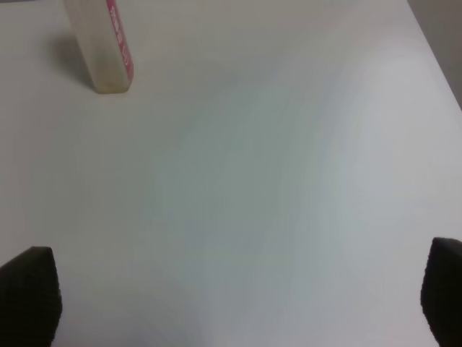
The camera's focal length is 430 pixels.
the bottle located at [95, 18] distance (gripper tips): 377 millimetres
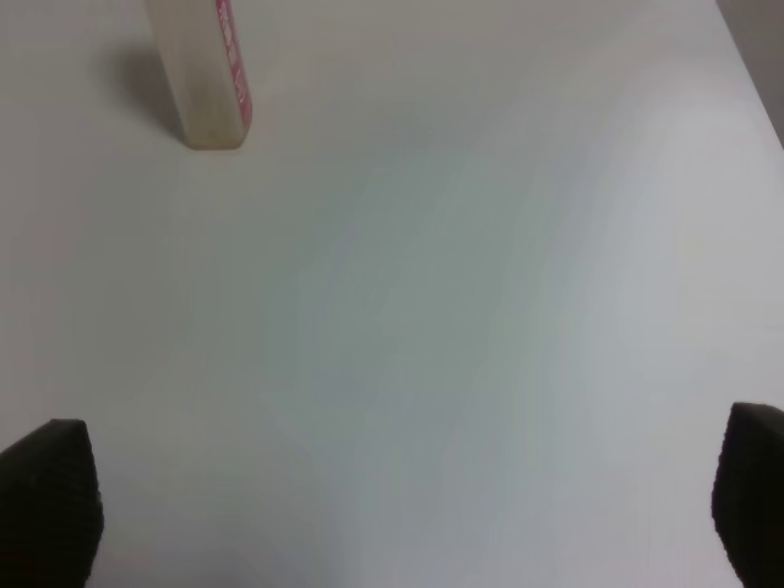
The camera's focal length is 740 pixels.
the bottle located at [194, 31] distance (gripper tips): 377 millimetres
